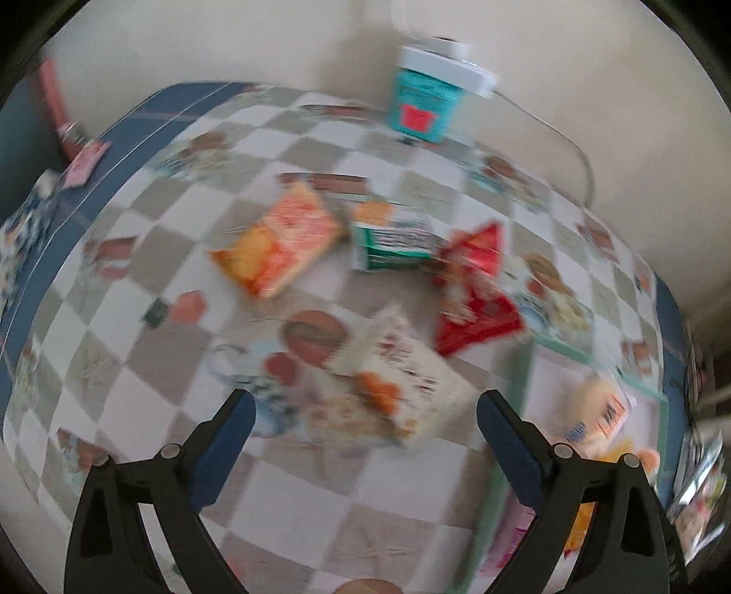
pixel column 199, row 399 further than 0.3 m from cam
Nope
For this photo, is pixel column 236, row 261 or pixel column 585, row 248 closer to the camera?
Pixel column 236, row 261
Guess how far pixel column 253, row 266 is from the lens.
~0.176 m
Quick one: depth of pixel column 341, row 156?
~0.277 m
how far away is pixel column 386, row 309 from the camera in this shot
~0.196 m
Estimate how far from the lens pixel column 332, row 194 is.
~0.251 m
